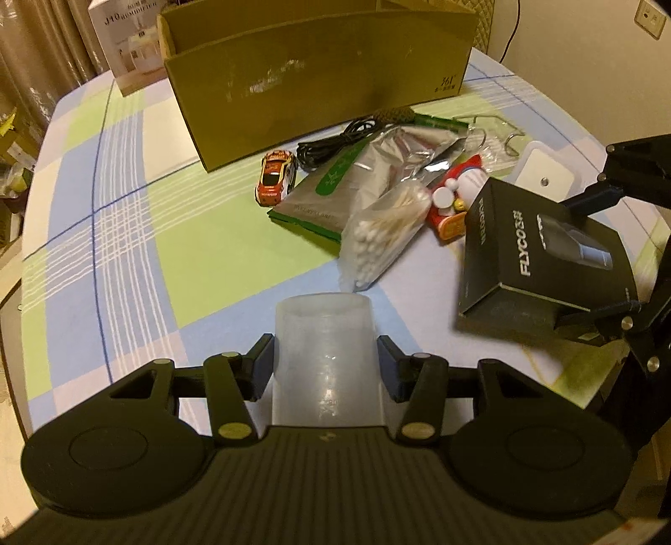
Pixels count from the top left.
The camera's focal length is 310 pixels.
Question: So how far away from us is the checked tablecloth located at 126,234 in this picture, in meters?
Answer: 0.253 m from the camera.

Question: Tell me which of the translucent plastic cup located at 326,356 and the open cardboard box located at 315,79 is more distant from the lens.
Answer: The more distant is the open cardboard box.

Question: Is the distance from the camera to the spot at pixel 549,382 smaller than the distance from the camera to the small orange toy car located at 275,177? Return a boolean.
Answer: true

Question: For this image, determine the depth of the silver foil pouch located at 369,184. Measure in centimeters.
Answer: I'd say 22.1 cm.

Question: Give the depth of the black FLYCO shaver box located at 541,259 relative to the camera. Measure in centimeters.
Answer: Close to 14.0 cm.

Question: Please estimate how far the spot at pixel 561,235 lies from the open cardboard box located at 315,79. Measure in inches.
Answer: Somewhere around 9.3 in.

